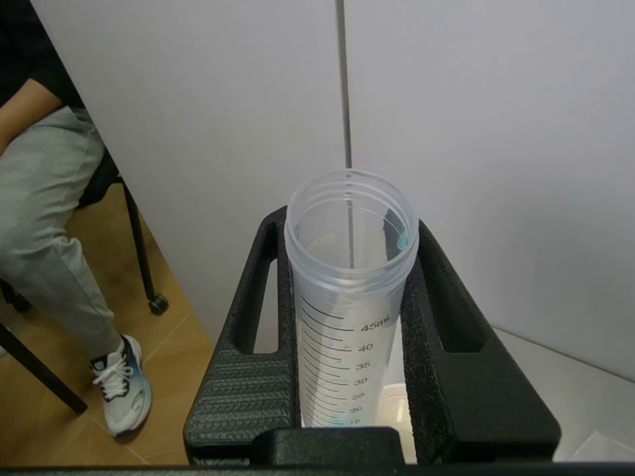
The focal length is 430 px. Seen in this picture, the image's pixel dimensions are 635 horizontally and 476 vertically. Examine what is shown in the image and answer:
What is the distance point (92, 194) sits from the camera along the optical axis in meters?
1.244

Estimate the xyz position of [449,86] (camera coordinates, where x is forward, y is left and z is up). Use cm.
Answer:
(26.6, -8.2, 9.4)

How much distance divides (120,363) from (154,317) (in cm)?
25.0

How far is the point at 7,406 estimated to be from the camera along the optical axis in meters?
1.306

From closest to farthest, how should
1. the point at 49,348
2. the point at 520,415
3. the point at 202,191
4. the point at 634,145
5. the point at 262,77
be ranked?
the point at 520,415, the point at 634,145, the point at 262,77, the point at 202,191, the point at 49,348

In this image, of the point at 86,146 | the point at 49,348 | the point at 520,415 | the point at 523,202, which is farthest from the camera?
the point at 49,348

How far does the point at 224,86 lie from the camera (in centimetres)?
38.7

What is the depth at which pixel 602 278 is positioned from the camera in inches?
11.93

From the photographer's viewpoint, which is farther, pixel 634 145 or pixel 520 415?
pixel 634 145

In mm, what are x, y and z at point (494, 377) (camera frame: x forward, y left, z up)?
(72, -30, -24)

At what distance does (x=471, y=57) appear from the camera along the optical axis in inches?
9.66

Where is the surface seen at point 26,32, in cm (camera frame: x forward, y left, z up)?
(97.8, 68.7, 48.6)

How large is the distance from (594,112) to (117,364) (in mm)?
1303

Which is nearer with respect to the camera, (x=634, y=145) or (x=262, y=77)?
(x=634, y=145)

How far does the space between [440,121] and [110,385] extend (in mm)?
1231

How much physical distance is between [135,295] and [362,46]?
148.2cm

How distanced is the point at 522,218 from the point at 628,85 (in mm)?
112

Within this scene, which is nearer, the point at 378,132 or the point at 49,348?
the point at 378,132

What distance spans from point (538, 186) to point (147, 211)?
25.47 inches

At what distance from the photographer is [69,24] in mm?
454

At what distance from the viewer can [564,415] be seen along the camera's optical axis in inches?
13.15

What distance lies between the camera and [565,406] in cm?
33.9

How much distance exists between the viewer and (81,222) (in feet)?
6.216
